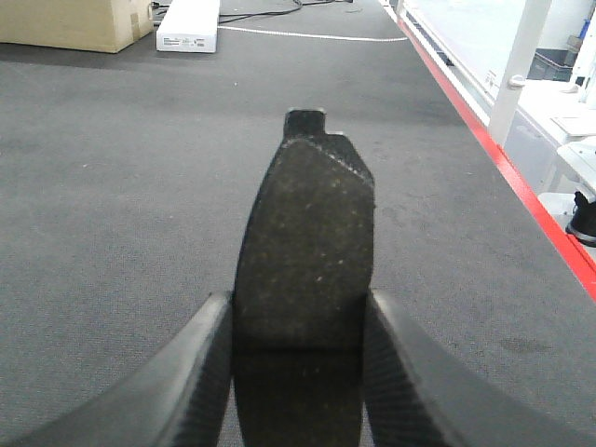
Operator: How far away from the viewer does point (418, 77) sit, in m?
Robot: Maybe 1.08 meters.
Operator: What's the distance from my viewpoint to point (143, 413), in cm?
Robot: It's roughly 7 centimeters from the lens.
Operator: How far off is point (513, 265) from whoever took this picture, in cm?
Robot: Close to 51 centimeters.
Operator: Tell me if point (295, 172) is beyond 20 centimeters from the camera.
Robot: no
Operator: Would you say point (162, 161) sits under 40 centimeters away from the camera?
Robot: no
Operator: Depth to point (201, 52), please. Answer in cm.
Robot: Point (201, 52) sits about 113 centimeters away.
